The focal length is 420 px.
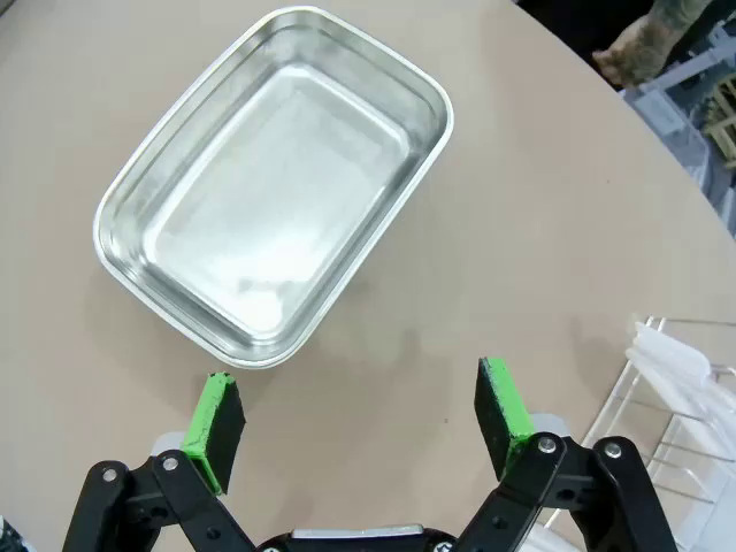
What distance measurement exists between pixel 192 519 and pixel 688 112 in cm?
168.3

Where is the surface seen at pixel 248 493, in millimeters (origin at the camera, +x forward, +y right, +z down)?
(222, -75, 126)

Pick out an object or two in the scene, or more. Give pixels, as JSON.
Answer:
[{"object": "white wire rack", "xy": [619, 386]}]

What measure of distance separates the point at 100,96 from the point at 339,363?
24.8 cm

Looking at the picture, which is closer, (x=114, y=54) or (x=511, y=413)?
(x=511, y=413)

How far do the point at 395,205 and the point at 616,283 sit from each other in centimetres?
19.4

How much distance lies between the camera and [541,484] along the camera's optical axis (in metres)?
0.078

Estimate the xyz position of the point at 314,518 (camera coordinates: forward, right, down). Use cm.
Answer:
(22.9, -3.6, 14.4)

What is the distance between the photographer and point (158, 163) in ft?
0.728

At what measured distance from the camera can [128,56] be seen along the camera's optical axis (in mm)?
234

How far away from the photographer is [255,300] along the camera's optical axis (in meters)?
0.236

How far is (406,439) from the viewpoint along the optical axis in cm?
24.5

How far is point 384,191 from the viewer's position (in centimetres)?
25.5

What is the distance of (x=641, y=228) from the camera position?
29.8 centimetres

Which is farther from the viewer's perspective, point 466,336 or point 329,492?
point 466,336

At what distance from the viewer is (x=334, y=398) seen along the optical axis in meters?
0.239

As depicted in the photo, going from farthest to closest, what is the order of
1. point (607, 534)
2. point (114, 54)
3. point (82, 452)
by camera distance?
point (114, 54), point (82, 452), point (607, 534)

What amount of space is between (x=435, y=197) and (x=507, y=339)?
104 mm
